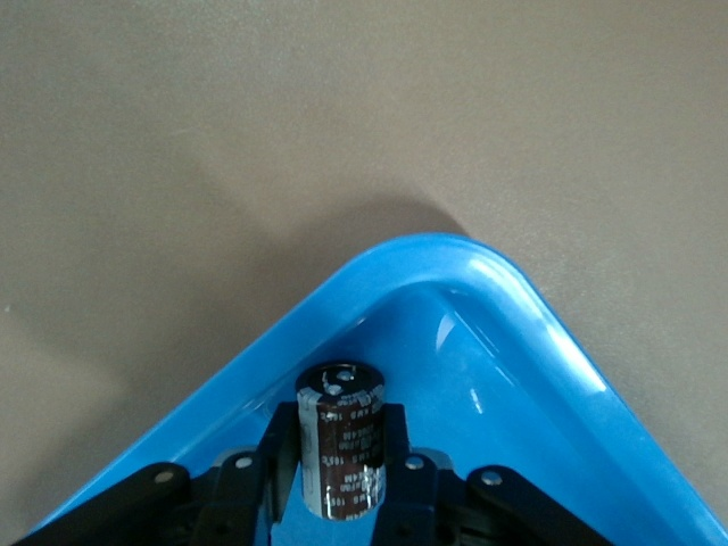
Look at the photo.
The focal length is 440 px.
Depth-wise, of the black cylindrical electrolytic capacitor near (x=339, y=455) and the spot at (x=39, y=362), the nearer is the black cylindrical electrolytic capacitor near (x=339, y=455).
Depth-wise, of the spot at (x=552, y=183) and the spot at (x=250, y=494), the nearer is the spot at (x=250, y=494).
Depth-wise, of the spot at (x=168, y=529) and the bright blue plastic tray near (x=536, y=330), the nearer is the spot at (x=168, y=529).
Depth-wise, of the spot at (x=46, y=195) and the spot at (x=225, y=502), the nearer is the spot at (x=225, y=502).
